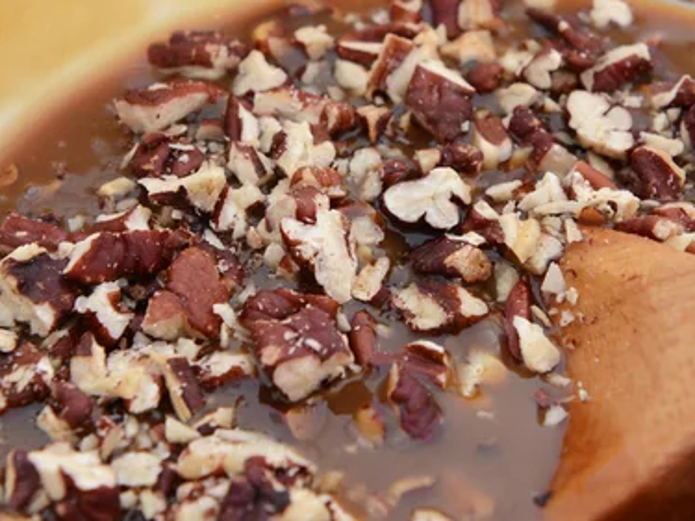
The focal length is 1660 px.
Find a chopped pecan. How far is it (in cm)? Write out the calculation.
Pixel: (121, 254)
Edges: (65, 266), (180, 243)
Apparent span = sqrt((180 - 65)^2 + (266 - 243)^2) = 117 px
Actual span: about 1.4 cm
Distance = focal length * actual span / apparent span = 1660 * 1.4 / 117 = 19.9 cm
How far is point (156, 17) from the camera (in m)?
0.244
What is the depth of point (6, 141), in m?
0.227
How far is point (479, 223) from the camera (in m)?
0.206
